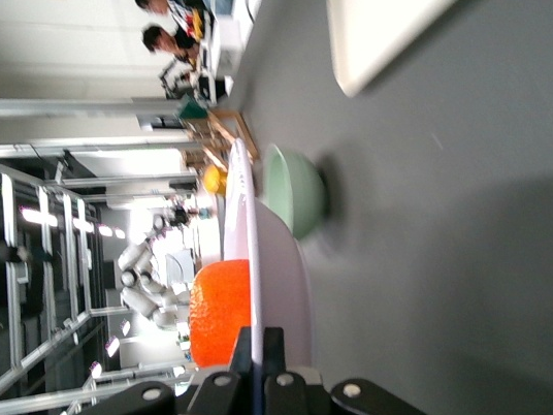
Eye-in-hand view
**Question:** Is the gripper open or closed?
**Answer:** The gripper looks closed on the edge of the pale dish.

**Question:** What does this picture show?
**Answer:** It shows a robot gripper at a pale dish on a grey table, with a green bowl nearby and a busy workspace behind.

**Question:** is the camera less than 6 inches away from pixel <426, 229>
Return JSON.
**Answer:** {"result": false}

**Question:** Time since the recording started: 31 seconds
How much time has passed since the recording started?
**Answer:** 31 seconds have passed since the recording started.

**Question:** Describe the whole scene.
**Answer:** The view is turned on its side and shows a grey tabletop with a pale green bowl and a pale lilac dish, with a bright orange object by the dish near the dark gripper. Part of a white object with a rounded corner also sits on the table. In the background there are people, a white robot arm, metal framing and bright lights.

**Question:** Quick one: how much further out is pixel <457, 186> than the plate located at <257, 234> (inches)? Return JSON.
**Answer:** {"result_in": 3.5}

